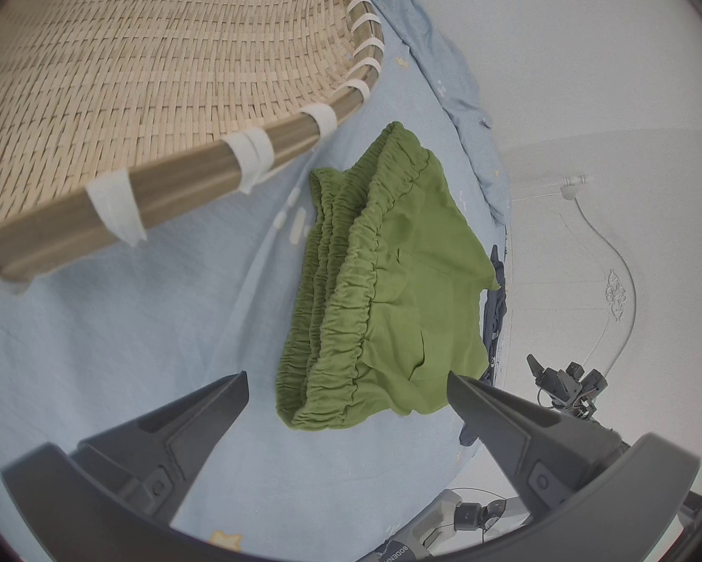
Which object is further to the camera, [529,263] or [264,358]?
[529,263]

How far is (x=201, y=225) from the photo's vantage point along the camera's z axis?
9.3 centimetres

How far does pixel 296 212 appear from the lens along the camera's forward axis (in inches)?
5.20

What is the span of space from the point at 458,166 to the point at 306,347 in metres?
0.523

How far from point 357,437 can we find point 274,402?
0.103m

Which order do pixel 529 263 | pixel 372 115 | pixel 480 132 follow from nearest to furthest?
1. pixel 372 115
2. pixel 480 132
3. pixel 529 263

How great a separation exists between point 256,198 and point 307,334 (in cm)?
8.4

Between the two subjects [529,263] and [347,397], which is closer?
[347,397]

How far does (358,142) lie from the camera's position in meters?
0.182

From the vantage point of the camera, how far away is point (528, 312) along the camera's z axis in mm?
842

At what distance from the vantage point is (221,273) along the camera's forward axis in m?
0.100

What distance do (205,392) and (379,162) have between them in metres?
0.137

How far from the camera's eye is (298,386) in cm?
11.7

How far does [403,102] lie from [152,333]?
1.263 ft

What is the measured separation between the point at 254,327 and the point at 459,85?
694 mm

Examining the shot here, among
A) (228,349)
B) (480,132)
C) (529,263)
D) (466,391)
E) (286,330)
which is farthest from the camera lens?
(529,263)

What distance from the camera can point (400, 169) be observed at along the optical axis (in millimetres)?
119

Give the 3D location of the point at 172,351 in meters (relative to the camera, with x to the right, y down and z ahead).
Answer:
(-0.084, 0.034, 0.082)

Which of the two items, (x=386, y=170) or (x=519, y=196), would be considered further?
(x=519, y=196)

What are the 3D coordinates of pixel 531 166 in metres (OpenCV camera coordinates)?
(1.273, -0.785, 1.133)

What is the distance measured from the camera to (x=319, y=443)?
14.5 centimetres

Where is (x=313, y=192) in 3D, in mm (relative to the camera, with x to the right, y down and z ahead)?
(-25, -60, 138)

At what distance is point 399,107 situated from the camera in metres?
0.250
